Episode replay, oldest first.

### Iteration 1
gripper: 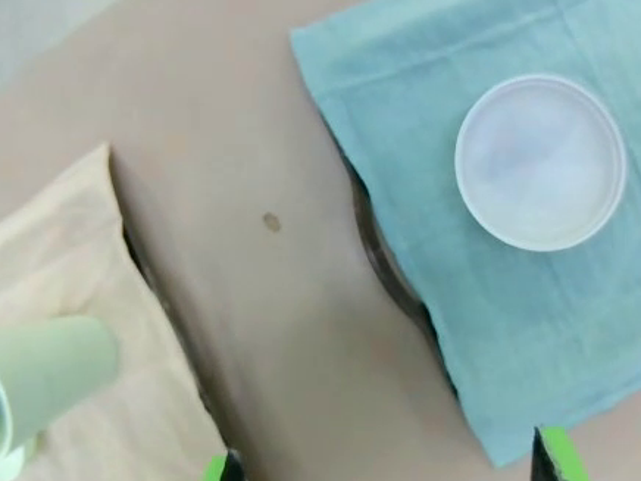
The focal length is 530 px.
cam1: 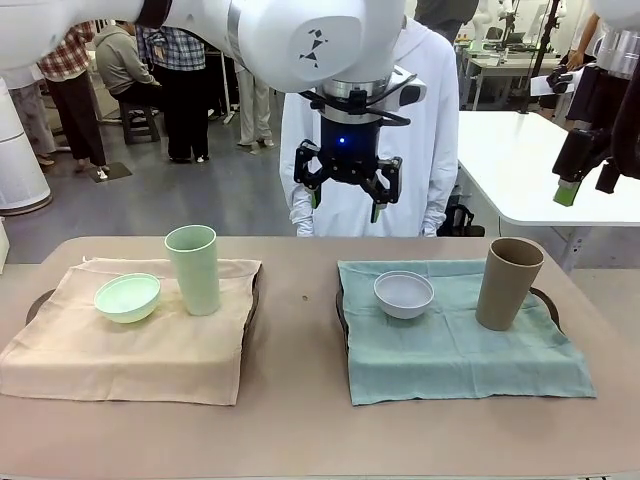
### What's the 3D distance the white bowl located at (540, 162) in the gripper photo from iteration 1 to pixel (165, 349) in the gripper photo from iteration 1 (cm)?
roughly 31.6cm


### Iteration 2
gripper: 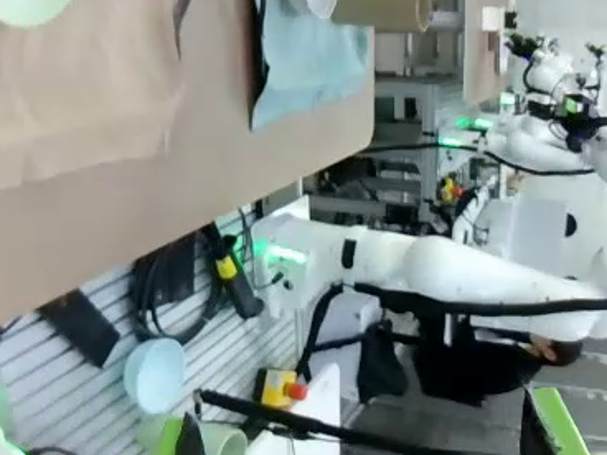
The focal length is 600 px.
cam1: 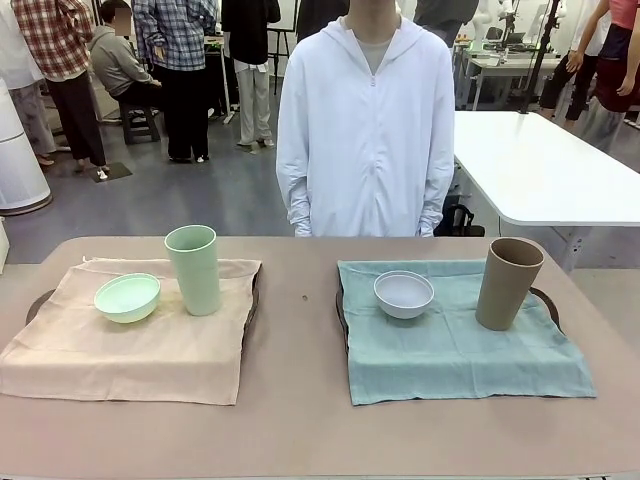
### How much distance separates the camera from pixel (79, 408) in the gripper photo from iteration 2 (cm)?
roughly 82.9cm

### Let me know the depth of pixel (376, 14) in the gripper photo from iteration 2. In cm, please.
roughly 99.4cm

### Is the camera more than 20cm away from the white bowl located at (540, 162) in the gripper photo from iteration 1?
yes

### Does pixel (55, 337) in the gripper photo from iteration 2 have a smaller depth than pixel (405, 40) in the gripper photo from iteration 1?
no

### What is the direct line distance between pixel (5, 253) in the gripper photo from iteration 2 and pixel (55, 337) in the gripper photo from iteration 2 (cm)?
roughly 28.7cm

